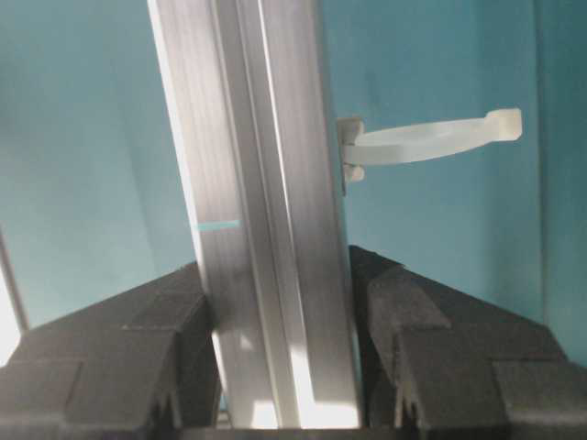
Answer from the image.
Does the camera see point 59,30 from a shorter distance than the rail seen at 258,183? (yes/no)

No.

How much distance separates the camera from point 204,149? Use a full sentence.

The estimated depth of point 204,149 from the camera is 106 millimeters.

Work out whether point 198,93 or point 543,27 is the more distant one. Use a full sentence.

Between point 198,93 and point 543,27, the more distant from the lens is point 543,27.

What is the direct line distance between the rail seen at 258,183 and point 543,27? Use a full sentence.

Measured point to point, the rail seen at 258,183 and point 543,27 are 411 millimeters apart.

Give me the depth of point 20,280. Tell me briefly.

Point 20,280 lies at roughly 537 millimeters from the camera.

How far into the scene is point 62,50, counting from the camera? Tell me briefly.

Measured from the camera, point 62,50 is 466 millimeters away.

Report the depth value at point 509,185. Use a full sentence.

The distance between the camera and point 509,185 comes out to 481 millimeters.

